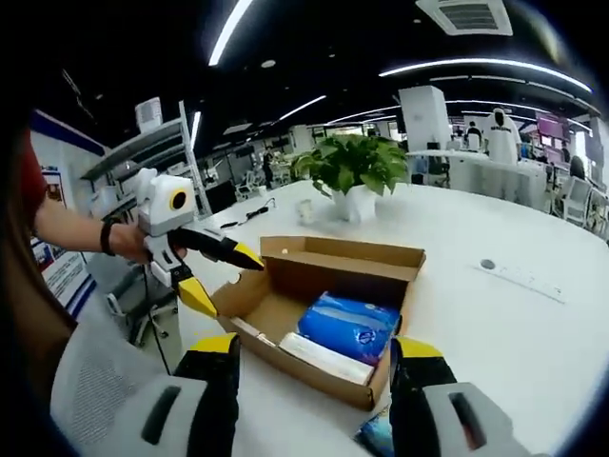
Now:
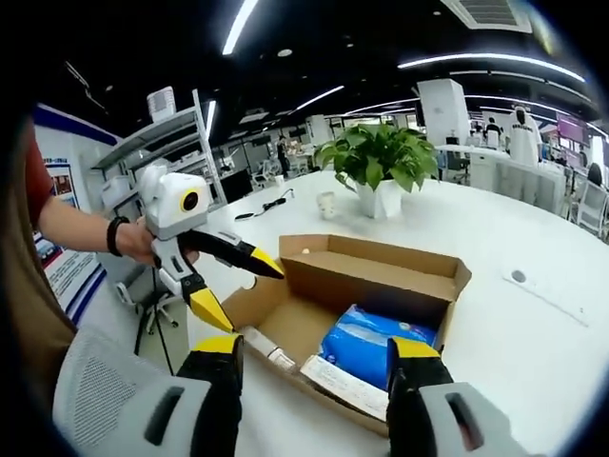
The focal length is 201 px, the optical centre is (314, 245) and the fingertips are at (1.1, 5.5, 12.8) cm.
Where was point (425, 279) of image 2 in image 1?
[391, 268]
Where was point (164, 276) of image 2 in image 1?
[155, 268]
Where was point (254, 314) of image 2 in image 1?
[239, 305]
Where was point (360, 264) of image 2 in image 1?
[332, 259]
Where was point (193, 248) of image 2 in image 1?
[182, 246]
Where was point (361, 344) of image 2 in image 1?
[333, 322]
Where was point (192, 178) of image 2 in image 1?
[181, 180]
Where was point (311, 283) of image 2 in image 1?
[289, 277]
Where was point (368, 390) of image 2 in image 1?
[338, 359]
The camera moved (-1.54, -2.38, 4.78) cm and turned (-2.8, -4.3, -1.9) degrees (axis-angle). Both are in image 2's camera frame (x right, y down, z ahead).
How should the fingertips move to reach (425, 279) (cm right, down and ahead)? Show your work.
Match in image 1: (391, 268)
Lens distortion: too large to triangulate
Estimated depth ≈ 30.4 cm
Right of the camera ≈ 19.2 cm
Down from the camera ≈ 5.8 cm
From the fingertips = (right, down, depth) - fingertips = (19.2, 5.8, 30.4) - (1.1, 5.5, 12.8) = (18.1, 0.3, 17.6) cm
Between the fingers? no
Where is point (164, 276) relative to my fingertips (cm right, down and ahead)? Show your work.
Match in image 1: (155, 268)
Lens distortion: too large to triangulate
Estimated depth ≈ 16.0 cm
Right of the camera ≈ -15.1 cm
Down from the camera ≈ 3.1 cm
From the fingertips = (right, down, depth) - fingertips = (-15.1, 3.1, 16.0) - (1.1, 5.5, 12.8) = (-16.2, -2.4, 3.2) cm
Between the fingers? no
